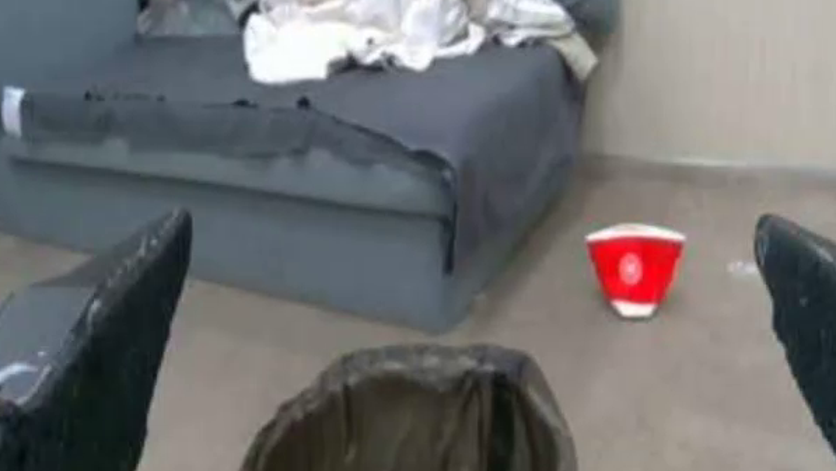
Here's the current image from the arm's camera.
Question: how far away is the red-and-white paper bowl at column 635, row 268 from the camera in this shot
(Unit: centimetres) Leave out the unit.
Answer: 111.9

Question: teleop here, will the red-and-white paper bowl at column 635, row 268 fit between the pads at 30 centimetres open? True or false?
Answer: true

